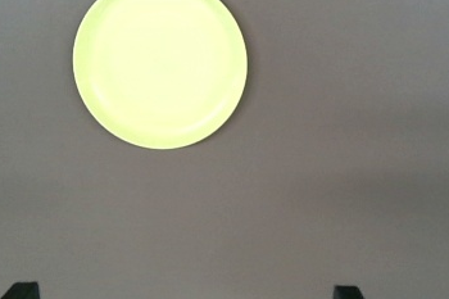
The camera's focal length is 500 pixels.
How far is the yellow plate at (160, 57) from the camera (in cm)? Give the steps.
Physical span ≈ 18.4 cm
Opposite edges: (73, 62), (246, 62)
Apparent span = 246 − 73 = 173 px
Depth = focal length × physical span / apparent span = 500 × 18.4 / 173 = 53.2 cm
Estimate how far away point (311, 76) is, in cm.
54.1
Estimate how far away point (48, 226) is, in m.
0.585
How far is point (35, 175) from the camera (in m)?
0.572
